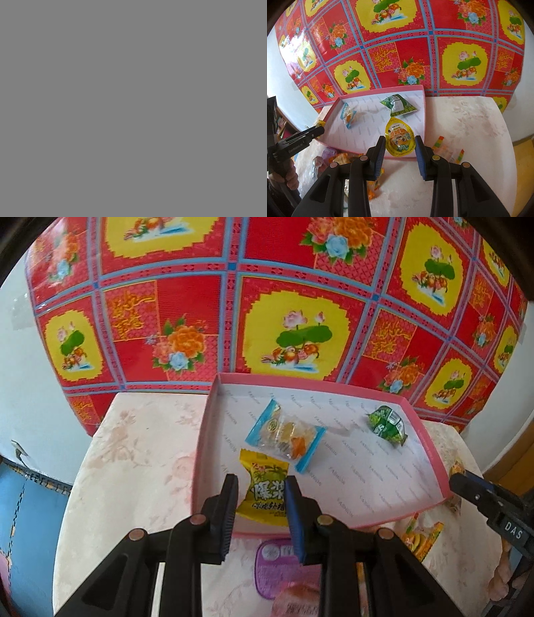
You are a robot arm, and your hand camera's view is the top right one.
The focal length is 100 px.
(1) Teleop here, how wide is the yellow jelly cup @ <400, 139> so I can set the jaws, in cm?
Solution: ~3.3 cm.
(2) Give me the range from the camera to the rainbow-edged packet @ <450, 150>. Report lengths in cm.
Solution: ~13.6 cm.
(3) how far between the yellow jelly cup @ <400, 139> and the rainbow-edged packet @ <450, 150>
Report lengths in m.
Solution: ~0.085 m.
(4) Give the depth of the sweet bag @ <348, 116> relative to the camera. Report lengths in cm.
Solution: ~24.3 cm.
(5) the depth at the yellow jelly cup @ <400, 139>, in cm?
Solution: ~11.2 cm.
